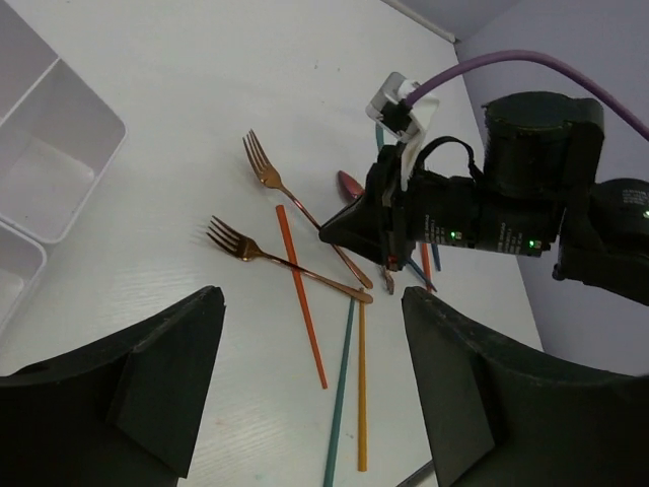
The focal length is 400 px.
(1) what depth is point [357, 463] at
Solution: 39.2cm
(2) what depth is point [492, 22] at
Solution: 86.1cm
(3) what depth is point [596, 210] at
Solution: 27.8cm
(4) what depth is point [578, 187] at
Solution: 26.1cm
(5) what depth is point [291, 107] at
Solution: 46.2cm
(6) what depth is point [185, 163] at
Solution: 34.9cm
